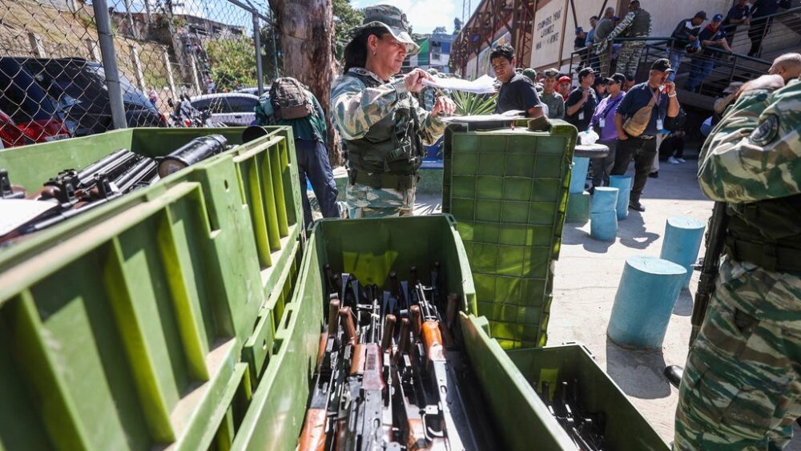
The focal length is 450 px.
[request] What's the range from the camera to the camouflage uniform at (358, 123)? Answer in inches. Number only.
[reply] 75.3
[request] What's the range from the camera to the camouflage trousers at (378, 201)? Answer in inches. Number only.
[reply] 92.4
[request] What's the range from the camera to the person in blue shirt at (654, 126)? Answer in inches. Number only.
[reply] 171.8
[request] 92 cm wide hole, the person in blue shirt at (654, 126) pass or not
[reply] yes
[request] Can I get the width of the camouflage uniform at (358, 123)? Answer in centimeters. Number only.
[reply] 45.9
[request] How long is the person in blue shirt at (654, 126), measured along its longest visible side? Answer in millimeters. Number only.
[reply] 1493
